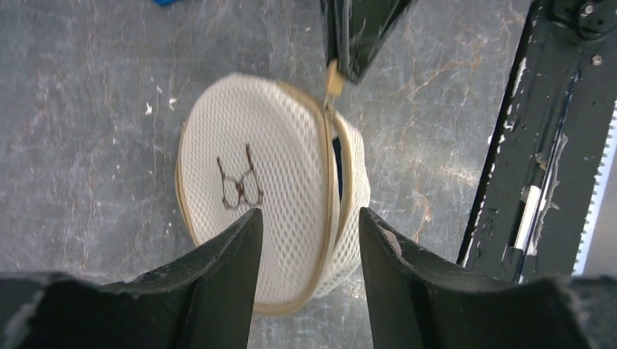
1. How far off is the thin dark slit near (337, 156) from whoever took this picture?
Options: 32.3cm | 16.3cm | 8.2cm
16.3cm
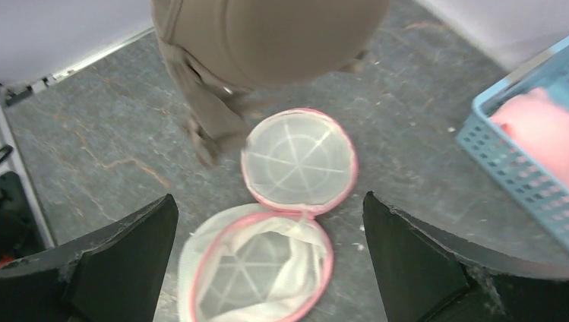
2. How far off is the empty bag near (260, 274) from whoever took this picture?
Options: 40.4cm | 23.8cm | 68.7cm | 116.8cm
40.4cm
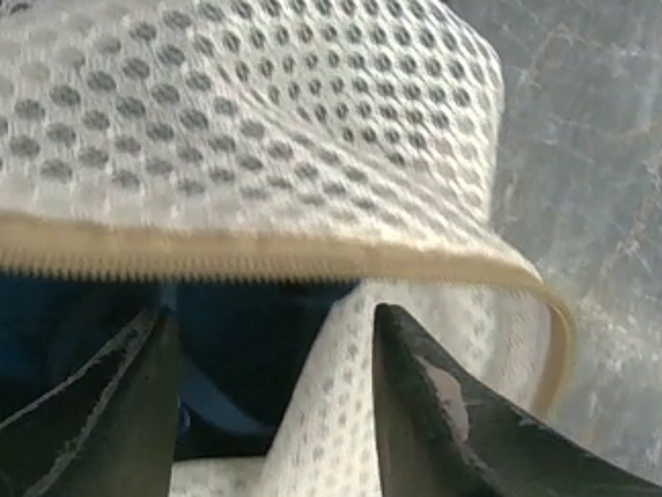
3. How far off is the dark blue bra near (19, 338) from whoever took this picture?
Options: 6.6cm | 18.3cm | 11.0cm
18.3cm
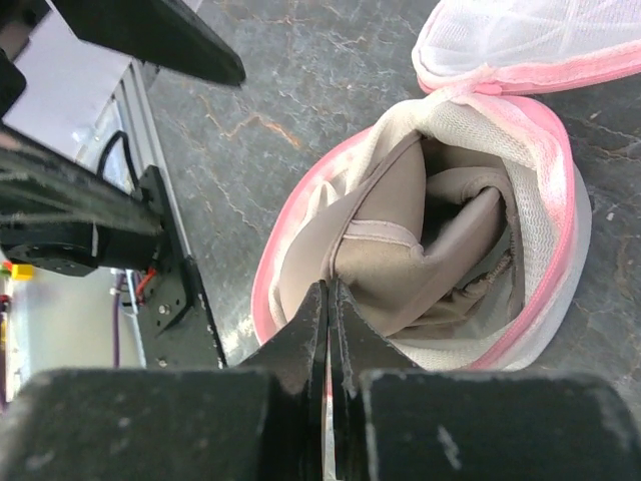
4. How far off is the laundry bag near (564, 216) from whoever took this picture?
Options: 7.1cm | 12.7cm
12.7cm
